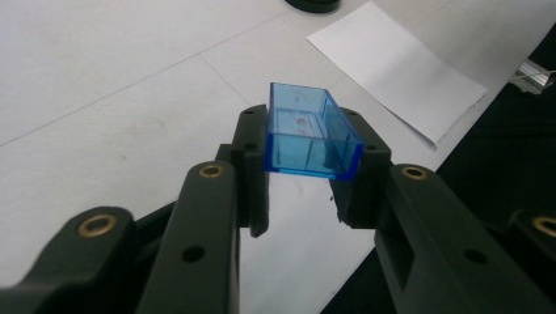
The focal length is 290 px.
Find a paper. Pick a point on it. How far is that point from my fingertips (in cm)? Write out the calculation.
Where the fingertips would meet: pixel (290, 144), depth ≈ 10.8 cm
Paper: pixel (428, 94), depth ≈ 26.2 cm
Ahead = object depth − fingertip depth = 26.2 − 10.8 = 15.4 cm
Right of the fingertips ≈ 13.4 cm
Down from the fingertips ≈ -5.3 cm
Total distance = √(ahead² + right² + down²) = √(15.4² + 13.4² + (-5.3)²) = 21.1 cm
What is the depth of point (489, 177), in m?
0.24
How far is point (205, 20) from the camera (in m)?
0.26
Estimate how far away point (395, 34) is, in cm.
29.5
